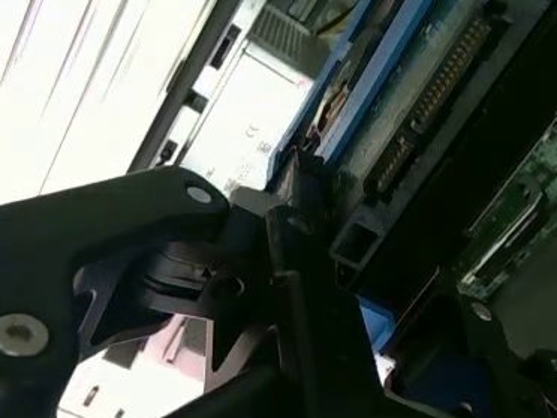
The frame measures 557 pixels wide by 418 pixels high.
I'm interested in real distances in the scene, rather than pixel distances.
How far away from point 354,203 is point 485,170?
28mm

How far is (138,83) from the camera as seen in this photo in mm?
524

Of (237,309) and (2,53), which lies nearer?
(237,309)

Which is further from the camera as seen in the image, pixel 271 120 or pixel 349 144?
pixel 271 120

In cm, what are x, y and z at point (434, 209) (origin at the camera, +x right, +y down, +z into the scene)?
(3.2, 0.0, 12.1)

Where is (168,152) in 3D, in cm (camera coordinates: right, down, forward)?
(-6.6, -3.4, 36.6)

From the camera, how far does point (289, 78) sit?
0.35 metres

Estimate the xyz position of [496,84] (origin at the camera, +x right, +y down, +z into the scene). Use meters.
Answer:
(0.041, -0.023, 0.109)

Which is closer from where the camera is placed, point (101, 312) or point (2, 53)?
point (101, 312)

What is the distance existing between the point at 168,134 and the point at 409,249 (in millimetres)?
256

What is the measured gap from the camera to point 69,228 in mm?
89

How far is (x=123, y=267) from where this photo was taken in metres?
0.10

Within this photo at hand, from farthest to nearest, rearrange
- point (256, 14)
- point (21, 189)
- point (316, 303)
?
point (21, 189)
point (256, 14)
point (316, 303)

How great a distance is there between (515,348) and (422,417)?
0.45 m

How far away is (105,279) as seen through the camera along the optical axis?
0.312 ft

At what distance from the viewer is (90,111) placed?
0.54 metres

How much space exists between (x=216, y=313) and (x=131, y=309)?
0.052ft

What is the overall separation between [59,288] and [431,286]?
0.08 m

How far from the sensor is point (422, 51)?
0.13 meters

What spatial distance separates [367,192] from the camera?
12.6 cm

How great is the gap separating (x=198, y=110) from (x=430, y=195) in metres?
0.25

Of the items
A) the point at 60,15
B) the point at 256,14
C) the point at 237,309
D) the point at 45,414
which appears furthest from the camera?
the point at 60,15

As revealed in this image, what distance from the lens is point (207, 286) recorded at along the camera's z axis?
0.11 metres
